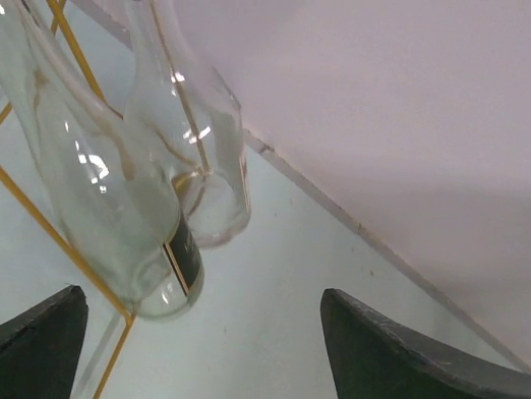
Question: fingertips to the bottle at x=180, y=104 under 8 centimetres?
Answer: No

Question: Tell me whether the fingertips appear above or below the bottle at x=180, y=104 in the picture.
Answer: Below

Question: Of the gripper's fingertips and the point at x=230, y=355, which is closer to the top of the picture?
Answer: The gripper's fingertips

